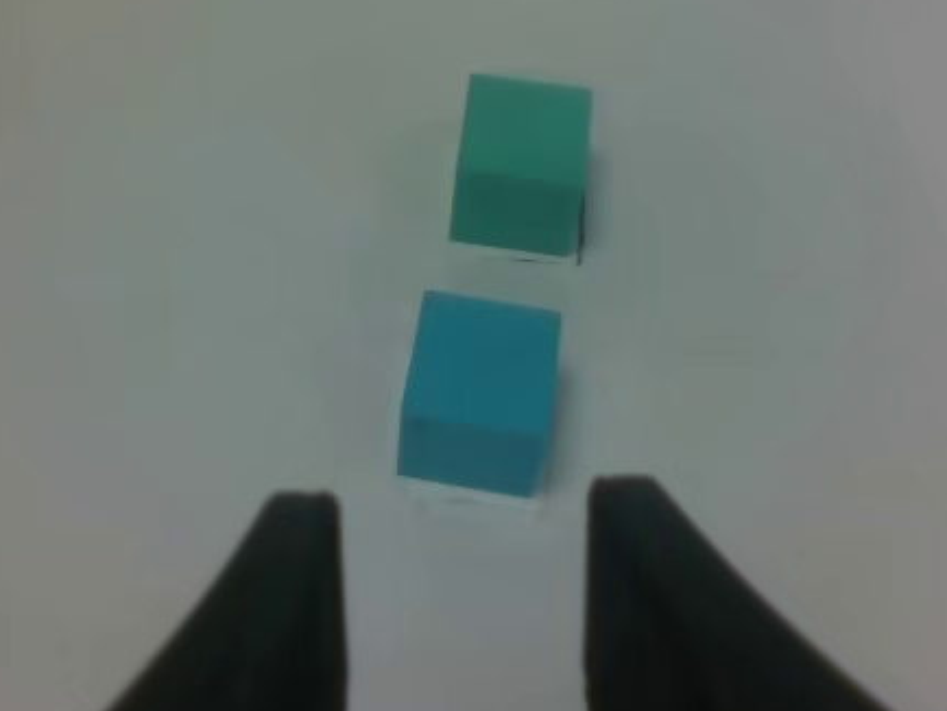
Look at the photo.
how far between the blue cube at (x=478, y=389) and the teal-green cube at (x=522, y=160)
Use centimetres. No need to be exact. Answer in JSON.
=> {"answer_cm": 8}
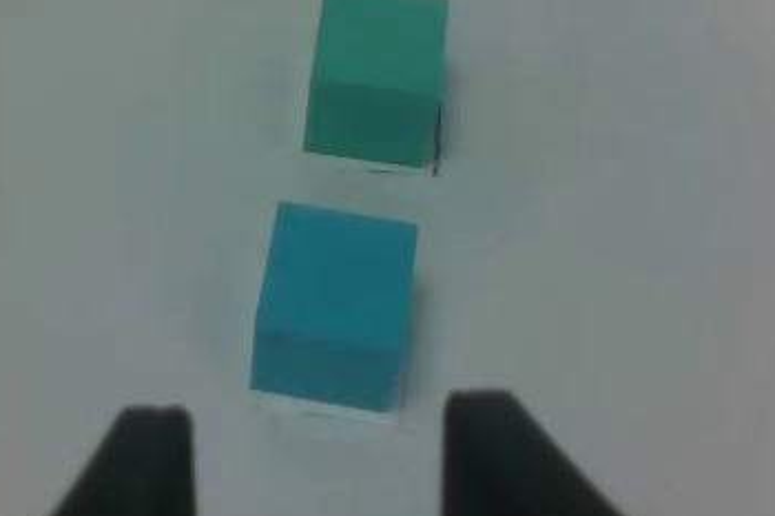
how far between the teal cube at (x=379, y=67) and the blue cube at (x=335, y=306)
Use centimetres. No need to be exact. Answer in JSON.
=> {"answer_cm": 9}
